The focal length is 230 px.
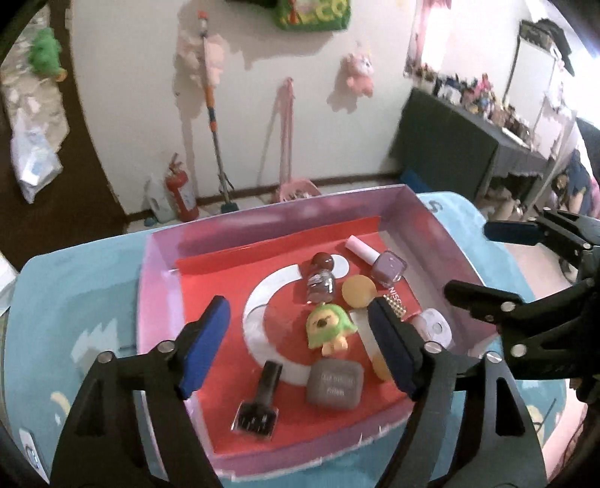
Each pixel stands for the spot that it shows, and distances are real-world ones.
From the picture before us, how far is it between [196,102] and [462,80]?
170.3cm

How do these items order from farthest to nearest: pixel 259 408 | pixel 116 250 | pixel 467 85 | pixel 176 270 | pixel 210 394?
pixel 467 85, pixel 116 250, pixel 176 270, pixel 210 394, pixel 259 408

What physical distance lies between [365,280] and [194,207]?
3.990ft

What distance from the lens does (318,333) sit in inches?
7.58

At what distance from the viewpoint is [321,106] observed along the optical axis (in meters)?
1.093

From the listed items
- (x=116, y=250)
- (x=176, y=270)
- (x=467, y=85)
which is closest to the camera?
(x=176, y=270)

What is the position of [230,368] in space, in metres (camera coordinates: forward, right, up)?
(0.190, -0.065, -0.123)

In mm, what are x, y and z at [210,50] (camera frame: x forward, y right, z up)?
(650, -354, 765)

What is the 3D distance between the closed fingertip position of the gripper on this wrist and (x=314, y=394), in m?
0.102

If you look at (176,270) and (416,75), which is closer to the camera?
(176,270)

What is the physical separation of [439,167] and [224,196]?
1182 millimetres

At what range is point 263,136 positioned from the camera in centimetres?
114.6

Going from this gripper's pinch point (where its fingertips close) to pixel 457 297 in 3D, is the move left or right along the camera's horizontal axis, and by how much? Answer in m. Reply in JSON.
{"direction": "right", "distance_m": 0.102}

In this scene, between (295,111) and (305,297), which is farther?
(295,111)

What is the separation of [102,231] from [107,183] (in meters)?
0.292

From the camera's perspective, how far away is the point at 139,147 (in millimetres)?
935

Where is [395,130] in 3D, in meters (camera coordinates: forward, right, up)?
(1.319, 0.648, 0.727)

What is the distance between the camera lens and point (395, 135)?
4.446 feet

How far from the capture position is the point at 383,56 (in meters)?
0.902

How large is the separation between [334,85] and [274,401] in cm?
128.3

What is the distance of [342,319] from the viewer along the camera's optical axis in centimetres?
19.5

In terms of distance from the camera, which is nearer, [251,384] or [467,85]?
[251,384]

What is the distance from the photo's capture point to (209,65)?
2.263 ft

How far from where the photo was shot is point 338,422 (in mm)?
158

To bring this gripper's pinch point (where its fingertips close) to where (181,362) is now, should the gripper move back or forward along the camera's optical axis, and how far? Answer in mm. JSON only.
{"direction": "back", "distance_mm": 65}

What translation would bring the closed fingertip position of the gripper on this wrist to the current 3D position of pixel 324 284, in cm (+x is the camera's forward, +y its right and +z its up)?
(9.6, 2.7, -1.0)

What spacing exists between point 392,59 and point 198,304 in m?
1.430
